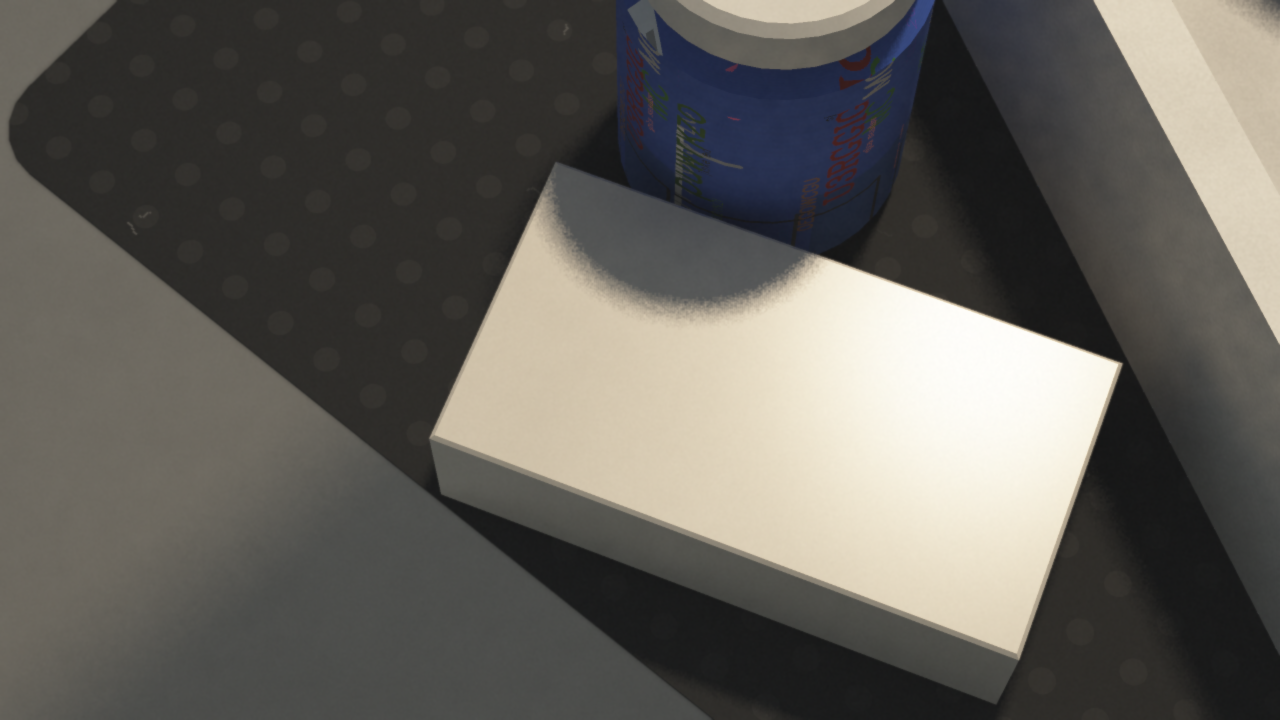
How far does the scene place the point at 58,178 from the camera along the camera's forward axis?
1.774 ft

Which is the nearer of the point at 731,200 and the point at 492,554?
the point at 731,200

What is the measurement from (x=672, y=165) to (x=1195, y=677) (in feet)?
0.474

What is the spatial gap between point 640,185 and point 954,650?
11.9cm

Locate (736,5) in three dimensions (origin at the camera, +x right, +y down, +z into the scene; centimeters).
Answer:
(1.7, -6.2, 44.5)

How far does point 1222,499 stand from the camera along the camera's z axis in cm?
50.0

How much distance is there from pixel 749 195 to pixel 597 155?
0.056m

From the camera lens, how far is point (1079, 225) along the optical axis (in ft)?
1.718

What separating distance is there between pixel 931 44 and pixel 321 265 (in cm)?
14.1

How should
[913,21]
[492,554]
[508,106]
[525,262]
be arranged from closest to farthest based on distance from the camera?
1. [913,21]
2. [525,262]
3. [508,106]
4. [492,554]

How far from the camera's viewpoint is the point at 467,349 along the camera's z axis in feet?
1.725

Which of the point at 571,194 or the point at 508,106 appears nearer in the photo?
the point at 571,194

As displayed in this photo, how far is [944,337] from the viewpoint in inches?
19.30

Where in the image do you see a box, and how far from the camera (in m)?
[774,430], 0.483 m

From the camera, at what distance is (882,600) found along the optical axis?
47.0cm

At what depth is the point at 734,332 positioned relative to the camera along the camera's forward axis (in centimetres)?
49.1

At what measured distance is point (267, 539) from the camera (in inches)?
56.89

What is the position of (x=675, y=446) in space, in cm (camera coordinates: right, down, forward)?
(0.7, 1.6, 48.2)
